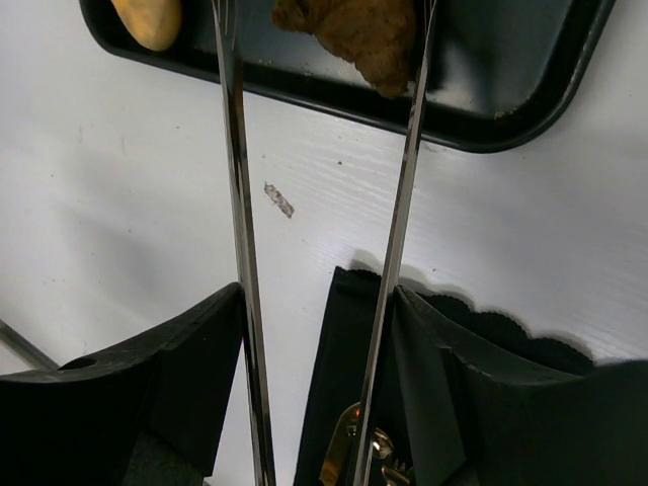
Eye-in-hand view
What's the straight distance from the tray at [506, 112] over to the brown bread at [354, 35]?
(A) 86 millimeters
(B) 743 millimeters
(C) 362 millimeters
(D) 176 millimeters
(A)
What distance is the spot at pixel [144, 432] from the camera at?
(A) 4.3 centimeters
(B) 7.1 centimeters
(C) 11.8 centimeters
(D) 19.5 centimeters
(B)
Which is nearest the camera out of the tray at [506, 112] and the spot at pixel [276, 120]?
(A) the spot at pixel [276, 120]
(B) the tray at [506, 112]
(B)
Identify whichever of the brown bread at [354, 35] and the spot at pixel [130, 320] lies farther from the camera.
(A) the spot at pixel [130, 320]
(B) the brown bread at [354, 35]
(A)
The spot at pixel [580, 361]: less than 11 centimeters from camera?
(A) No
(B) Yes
(A)
